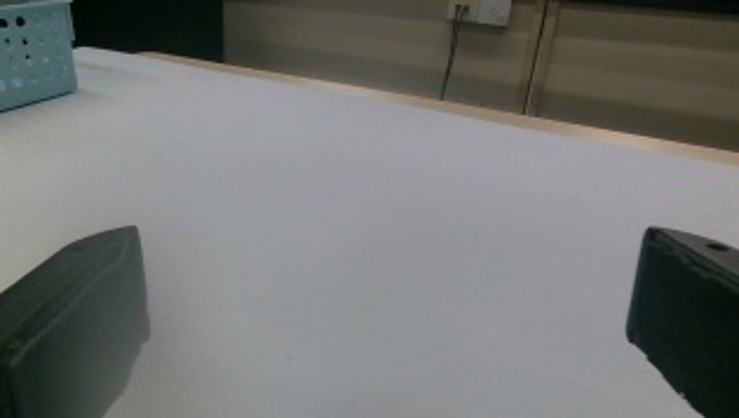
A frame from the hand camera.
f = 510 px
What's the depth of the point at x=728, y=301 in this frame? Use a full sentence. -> The point at x=728, y=301 has a depth from the camera of 7.5 centimetres.
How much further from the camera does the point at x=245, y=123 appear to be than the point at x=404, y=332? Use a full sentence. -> The point at x=245, y=123 is farther from the camera than the point at x=404, y=332 by 20.6 centimetres.
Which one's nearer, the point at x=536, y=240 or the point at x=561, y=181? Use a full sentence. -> Between the point at x=536, y=240 and the point at x=561, y=181, the one closer to the camera is the point at x=536, y=240.
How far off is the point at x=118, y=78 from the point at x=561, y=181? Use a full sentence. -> Taking depth into account, the point at x=561, y=181 and the point at x=118, y=78 are 44.8 centimetres apart.
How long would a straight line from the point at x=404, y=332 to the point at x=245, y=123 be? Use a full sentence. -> The distance from the point at x=404, y=332 to the point at x=245, y=123 is 26.7 centimetres.
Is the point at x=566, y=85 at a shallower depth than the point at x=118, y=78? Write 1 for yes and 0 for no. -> 0
